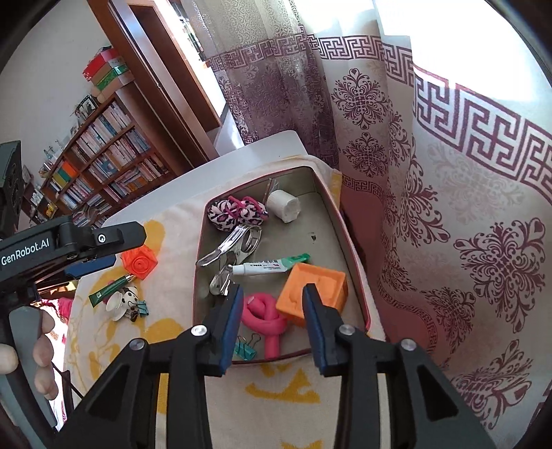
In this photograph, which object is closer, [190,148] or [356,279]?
[356,279]

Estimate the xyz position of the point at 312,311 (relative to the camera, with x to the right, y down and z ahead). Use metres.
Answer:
(0.019, 0.035, 0.093)

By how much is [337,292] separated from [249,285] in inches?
5.29

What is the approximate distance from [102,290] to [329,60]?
636 mm

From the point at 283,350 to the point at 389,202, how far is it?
32.5cm

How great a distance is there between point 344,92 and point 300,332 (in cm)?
42.5

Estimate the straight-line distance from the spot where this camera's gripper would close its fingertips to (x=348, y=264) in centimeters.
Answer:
13.0

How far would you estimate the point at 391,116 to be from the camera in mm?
228

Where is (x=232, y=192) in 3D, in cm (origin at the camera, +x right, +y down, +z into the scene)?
(-6.2, -6.7, 32.1)

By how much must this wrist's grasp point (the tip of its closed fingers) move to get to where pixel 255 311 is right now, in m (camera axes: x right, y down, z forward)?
(-0.020, 0.050, 0.102)

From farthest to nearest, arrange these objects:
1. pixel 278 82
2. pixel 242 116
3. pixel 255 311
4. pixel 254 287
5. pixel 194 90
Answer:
pixel 194 90 → pixel 242 116 → pixel 278 82 → pixel 254 287 → pixel 255 311

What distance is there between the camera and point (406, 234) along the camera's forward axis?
0.217 m

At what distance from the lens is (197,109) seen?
2.161 meters

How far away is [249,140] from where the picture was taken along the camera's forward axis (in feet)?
2.022

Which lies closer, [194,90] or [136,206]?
[136,206]

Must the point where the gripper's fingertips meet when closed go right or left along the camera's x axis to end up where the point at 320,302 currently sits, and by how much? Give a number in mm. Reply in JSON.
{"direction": "right", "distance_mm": 22}

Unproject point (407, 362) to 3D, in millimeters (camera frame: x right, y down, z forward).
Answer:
(48, 45, 54)

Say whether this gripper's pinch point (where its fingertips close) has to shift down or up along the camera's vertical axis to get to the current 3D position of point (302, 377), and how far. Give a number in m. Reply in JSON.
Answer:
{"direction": "down", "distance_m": 0.114}

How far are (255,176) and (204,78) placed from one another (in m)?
2.774

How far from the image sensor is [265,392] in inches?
7.38

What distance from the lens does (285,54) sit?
32.8 centimetres

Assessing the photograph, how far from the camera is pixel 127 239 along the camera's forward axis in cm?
12.2

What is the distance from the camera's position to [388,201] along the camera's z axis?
36.5cm

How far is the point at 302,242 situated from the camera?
11.35 inches

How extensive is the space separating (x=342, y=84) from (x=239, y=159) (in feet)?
0.984

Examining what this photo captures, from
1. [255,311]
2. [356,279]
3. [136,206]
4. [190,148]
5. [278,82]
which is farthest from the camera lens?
[190,148]

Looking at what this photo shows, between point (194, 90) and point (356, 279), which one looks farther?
point (194, 90)
